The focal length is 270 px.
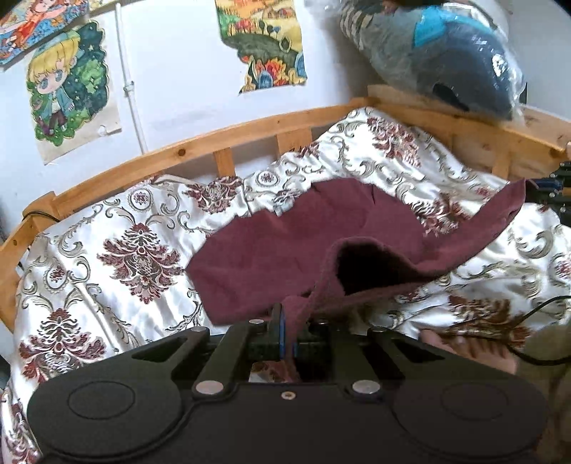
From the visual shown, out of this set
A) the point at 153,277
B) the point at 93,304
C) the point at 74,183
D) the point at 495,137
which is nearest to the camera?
the point at 93,304

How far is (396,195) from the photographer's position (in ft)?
1.849

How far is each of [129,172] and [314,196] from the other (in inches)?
18.26

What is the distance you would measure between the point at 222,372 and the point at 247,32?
0.843 meters

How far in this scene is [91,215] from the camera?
1.479 feet

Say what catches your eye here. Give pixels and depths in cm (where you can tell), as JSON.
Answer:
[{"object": "black cable", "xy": [540, 307]}, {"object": "maroon garment", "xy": [286, 246], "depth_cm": 48.7}, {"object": "patterned bedspread", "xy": [118, 250], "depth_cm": 41.9}, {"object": "curved wooden bed rail", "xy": [178, 157], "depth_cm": 62.1}]

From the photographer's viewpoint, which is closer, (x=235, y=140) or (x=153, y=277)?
(x=153, y=277)

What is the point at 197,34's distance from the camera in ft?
1.739

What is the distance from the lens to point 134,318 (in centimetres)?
34.8

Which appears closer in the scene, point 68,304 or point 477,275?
point 68,304

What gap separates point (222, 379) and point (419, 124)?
83.8 centimetres

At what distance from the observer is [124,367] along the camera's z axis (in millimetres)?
61

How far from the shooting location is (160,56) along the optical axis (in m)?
0.516

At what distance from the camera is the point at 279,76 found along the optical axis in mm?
704

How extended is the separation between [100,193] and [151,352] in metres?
0.661

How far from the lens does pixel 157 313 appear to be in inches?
14.89

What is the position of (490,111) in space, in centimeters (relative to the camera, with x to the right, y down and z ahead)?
(45.6, -30.6, 41.4)

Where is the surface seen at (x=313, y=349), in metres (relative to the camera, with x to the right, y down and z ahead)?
(0.010, 0.039, 0.097)
